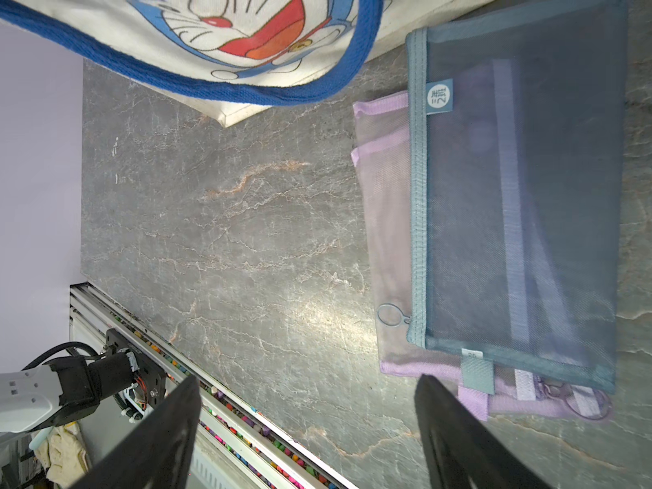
> left or right of the jaws: the small square label at <439, 89>
Format: JSON
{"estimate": "right"}
> Measured only along the gripper's pointing direction, how far away from the fingertips is the small square label at <439, 89> in cm? A rough figure will do. Format: JSON
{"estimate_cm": 16}
> If I want the jaws centered on the small square label at <439, 89> vertically in the wrist view, how far up or down do I go in cm? A rough figure will do. Format: JSON Use signs: + is down.
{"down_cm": -9}
